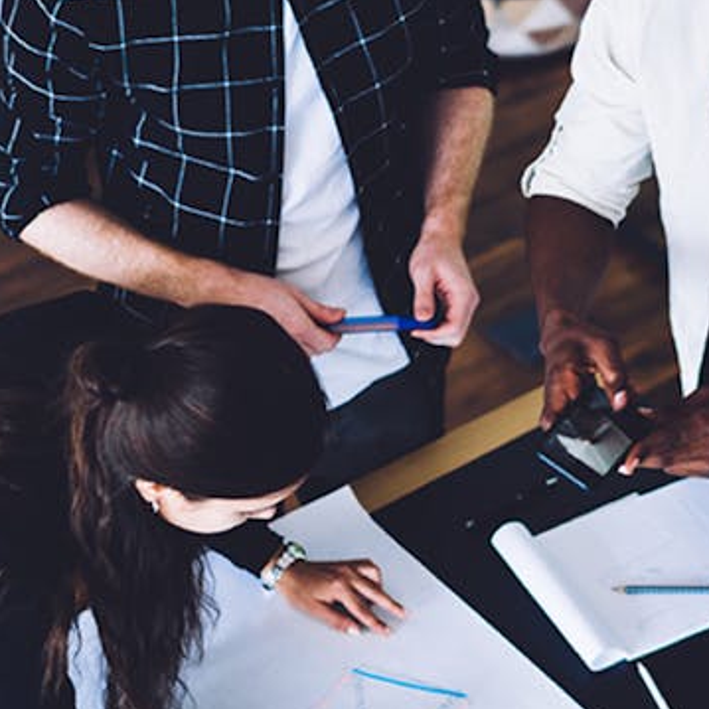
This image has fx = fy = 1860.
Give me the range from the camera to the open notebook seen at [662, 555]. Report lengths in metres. Around 2.03 m.
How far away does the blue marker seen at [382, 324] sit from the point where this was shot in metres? Looks like 2.16 m.
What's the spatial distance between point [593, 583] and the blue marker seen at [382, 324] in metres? Around 0.40 m.
